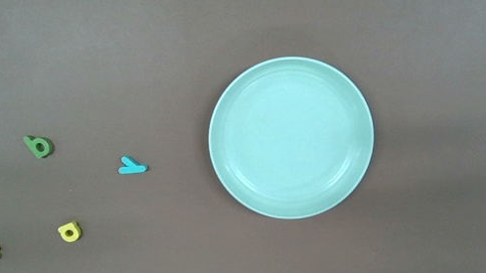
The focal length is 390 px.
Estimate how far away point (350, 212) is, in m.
0.513
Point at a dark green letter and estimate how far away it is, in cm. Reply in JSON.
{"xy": [40, 146], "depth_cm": 49.1}
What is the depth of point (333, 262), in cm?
53.2
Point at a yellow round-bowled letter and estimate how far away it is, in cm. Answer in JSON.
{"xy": [70, 231], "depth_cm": 52.2}
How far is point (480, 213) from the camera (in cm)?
51.2
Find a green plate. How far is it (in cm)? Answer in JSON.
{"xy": [292, 137], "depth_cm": 48.3}
